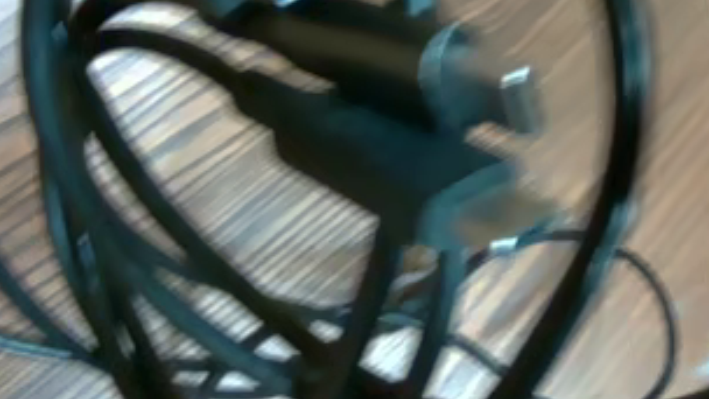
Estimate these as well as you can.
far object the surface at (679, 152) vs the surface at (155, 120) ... the surface at (679, 152)
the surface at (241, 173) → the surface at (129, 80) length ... 0.048 m
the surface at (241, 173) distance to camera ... 0.285 m
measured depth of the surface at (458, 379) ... 0.326 m
